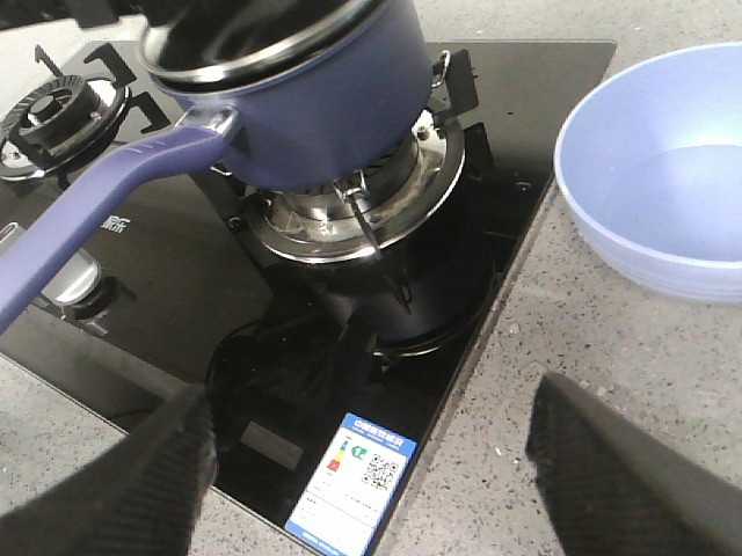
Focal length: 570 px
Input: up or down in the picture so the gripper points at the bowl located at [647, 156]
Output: up
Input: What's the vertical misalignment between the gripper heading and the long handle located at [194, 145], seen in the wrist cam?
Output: up: 2.7 cm
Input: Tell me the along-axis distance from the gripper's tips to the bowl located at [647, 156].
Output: ~24.2 cm
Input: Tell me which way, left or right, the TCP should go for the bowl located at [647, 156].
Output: right
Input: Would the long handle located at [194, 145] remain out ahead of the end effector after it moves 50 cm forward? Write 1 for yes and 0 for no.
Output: 0
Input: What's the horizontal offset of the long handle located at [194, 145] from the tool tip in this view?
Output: left: 9.0 cm
